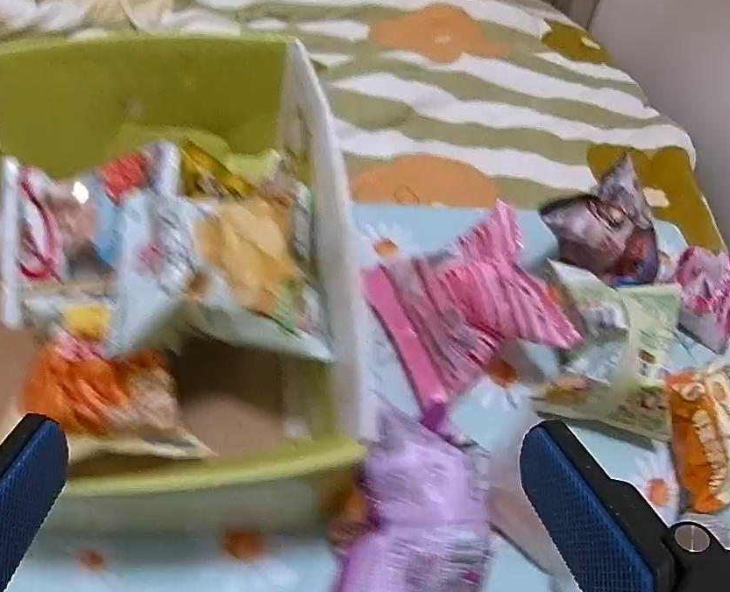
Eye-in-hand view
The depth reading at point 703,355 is 417 mm.
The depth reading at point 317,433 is 285 mm.
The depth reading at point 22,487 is 78 mm.
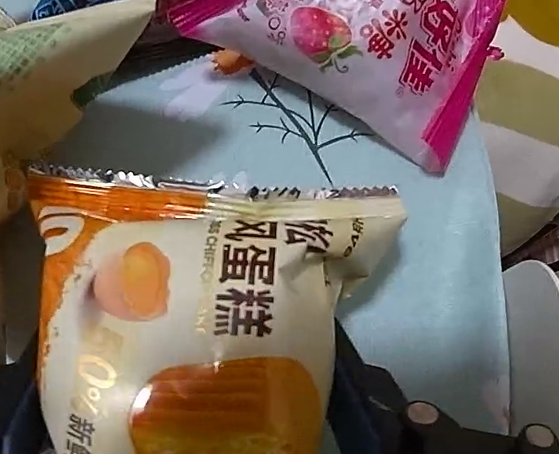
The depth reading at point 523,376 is 106 mm.
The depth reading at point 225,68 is 164 mm.
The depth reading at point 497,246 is 133 mm.
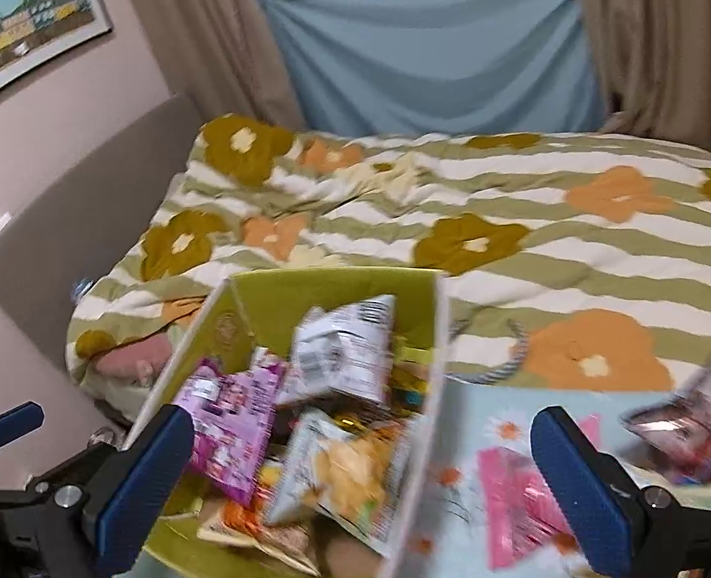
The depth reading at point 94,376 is 913 mm.
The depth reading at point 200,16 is 1151 mm.
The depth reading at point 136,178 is 1229 mm.
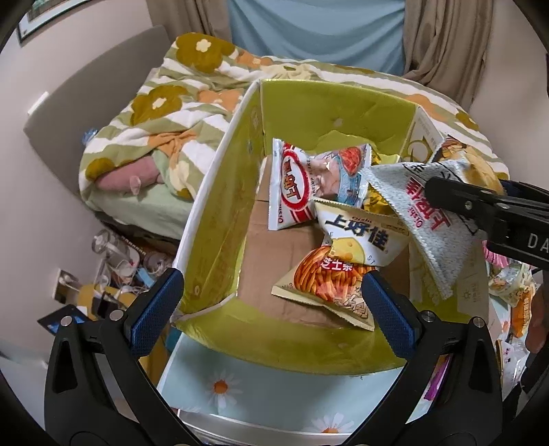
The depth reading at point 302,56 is 1186 mm.
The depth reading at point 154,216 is 650 mm.
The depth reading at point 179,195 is 572 mm.
